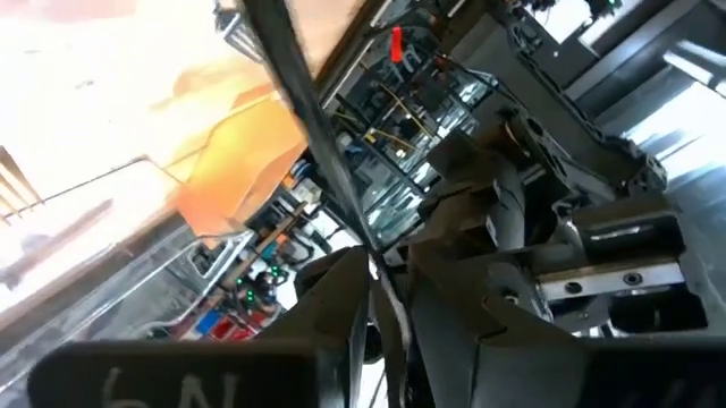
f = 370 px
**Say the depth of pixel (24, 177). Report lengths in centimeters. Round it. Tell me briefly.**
Pixel (24, 177) is at a depth of 21 centimeters.

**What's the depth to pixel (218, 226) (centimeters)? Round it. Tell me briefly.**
The range from the camera to pixel (218, 226) is 43 centimeters.

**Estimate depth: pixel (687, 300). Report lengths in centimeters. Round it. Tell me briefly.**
From the lens, pixel (687, 300) is about 14 centimeters away.

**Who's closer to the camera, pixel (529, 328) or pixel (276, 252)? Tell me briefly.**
Pixel (529, 328) and pixel (276, 252) differ in depth, and the closer of them is pixel (529, 328).

